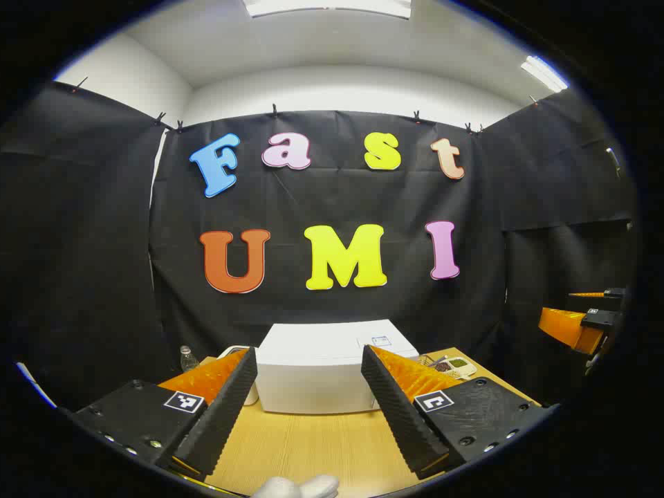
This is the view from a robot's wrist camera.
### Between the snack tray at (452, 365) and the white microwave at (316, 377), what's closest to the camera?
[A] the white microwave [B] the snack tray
A

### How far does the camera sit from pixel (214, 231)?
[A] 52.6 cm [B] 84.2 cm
B

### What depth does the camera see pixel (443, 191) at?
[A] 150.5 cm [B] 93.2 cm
B

